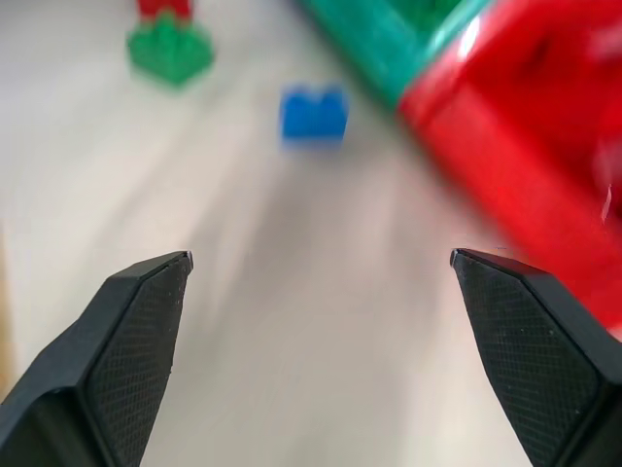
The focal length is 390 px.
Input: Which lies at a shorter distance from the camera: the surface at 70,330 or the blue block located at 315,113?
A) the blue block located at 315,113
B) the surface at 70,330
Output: B) the surface at 70,330
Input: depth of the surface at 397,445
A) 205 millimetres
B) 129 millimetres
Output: B) 129 millimetres
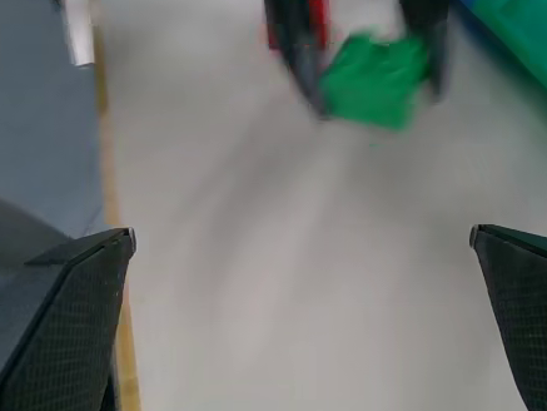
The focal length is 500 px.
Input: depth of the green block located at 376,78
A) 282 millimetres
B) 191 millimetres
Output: B) 191 millimetres
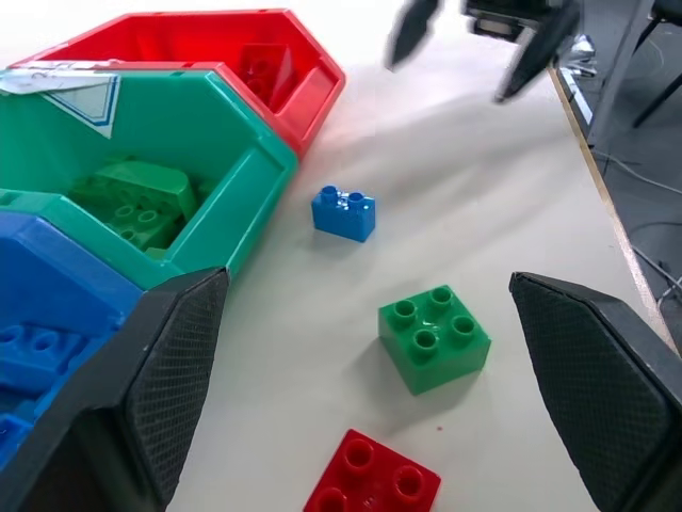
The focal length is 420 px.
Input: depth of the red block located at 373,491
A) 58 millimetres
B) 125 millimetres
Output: B) 125 millimetres
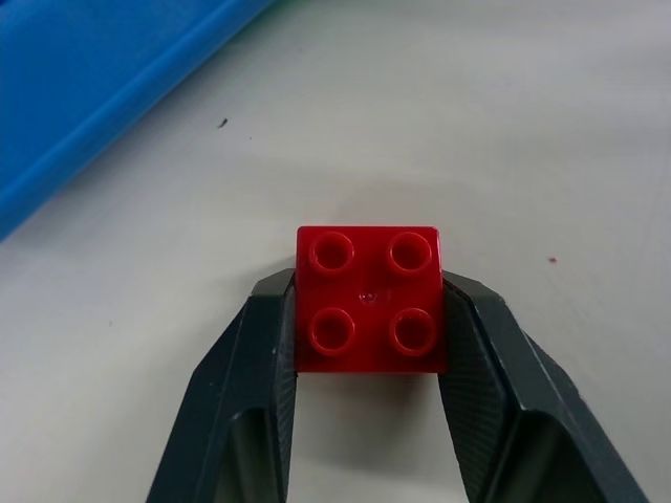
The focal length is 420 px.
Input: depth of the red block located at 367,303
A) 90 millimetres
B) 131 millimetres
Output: A) 90 millimetres
